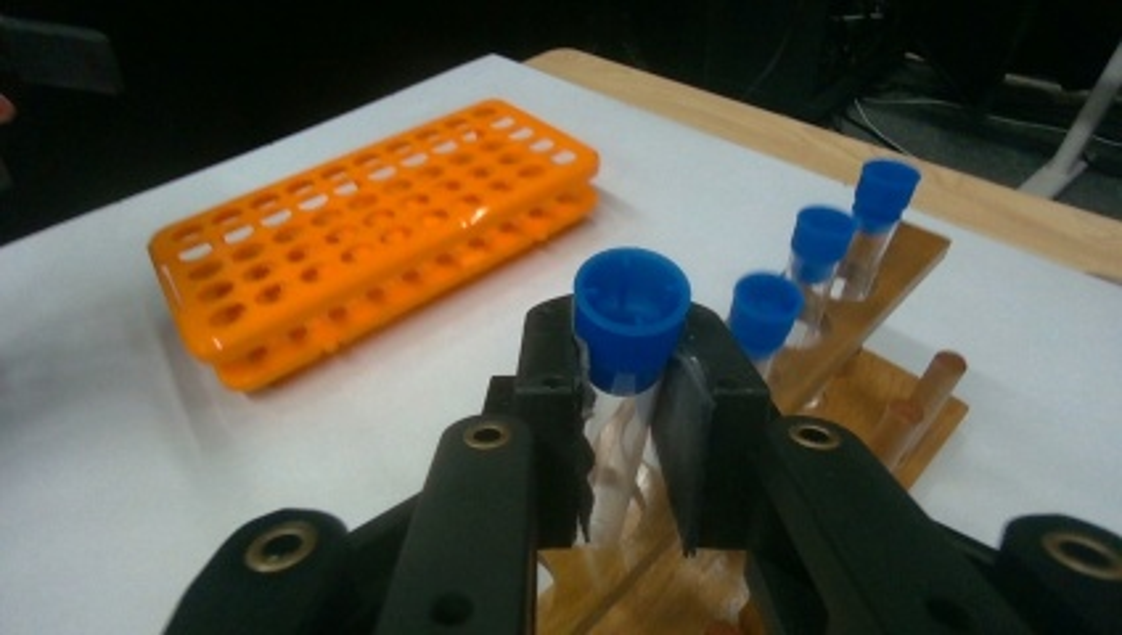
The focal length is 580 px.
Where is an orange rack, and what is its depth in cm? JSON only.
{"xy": [316, 257], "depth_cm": 29.8}
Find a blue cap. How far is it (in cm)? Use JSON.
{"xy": [628, 284], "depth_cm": 7.8}
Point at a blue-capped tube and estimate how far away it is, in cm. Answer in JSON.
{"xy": [890, 178], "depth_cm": 17.0}
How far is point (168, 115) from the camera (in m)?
0.806
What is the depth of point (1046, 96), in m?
1.706
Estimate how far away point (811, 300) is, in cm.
17.8
